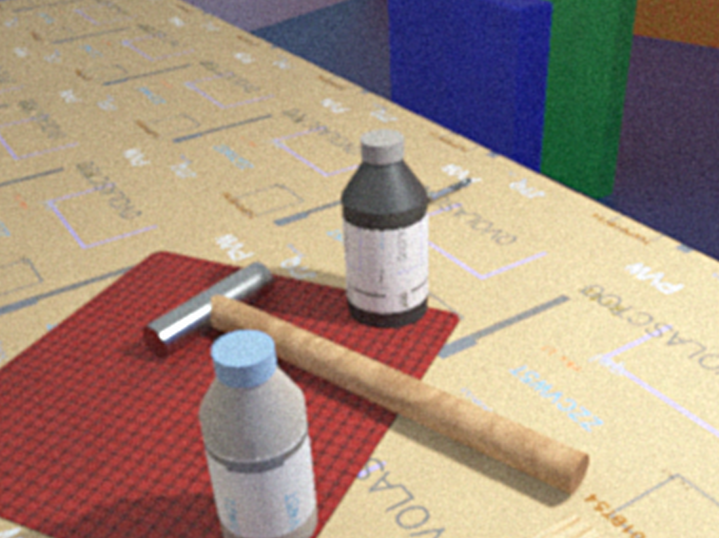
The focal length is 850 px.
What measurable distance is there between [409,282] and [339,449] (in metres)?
0.148

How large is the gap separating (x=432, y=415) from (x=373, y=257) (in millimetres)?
134

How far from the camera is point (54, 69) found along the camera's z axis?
4.050 ft

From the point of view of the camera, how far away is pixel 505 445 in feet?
1.604

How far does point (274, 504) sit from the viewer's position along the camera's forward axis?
0.432 metres

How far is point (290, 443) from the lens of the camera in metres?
0.420

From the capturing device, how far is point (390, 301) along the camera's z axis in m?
0.620

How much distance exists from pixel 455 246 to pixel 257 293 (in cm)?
18.3

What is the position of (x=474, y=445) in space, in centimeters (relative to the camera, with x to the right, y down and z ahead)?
(6.9, 10.6, 50.3)

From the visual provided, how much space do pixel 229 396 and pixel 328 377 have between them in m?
0.164

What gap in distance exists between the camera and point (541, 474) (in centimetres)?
47.7

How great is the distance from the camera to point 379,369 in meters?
0.548

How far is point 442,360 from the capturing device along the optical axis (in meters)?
0.598

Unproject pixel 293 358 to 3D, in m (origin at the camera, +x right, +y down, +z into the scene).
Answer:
(-0.045, 0.062, 0.583)

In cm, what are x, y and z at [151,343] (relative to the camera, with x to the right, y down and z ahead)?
(-15.0, 5.4, 61.3)

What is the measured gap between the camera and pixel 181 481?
19.85 inches
